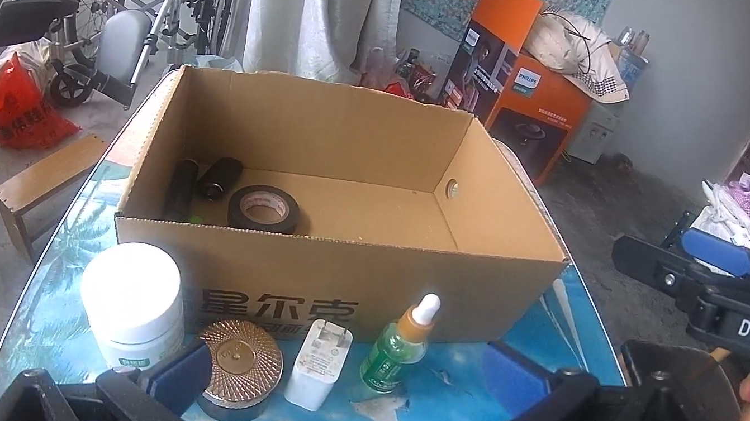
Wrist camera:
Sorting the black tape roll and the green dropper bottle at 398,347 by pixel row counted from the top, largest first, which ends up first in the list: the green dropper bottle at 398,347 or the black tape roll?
the green dropper bottle
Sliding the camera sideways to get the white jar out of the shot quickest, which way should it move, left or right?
right
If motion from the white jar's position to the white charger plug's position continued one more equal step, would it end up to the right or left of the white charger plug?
right
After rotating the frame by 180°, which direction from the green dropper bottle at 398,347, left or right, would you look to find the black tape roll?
right
